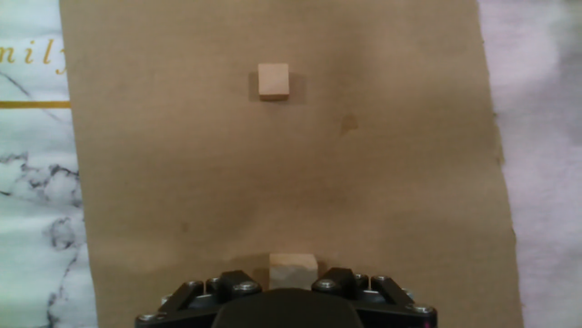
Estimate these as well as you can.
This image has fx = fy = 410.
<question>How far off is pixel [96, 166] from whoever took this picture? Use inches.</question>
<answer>10.9</answer>
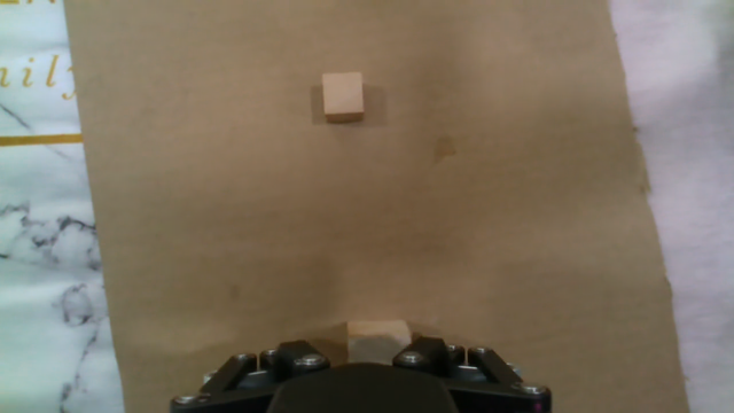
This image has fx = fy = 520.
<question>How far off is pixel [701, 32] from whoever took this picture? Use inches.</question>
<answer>11.3</answer>
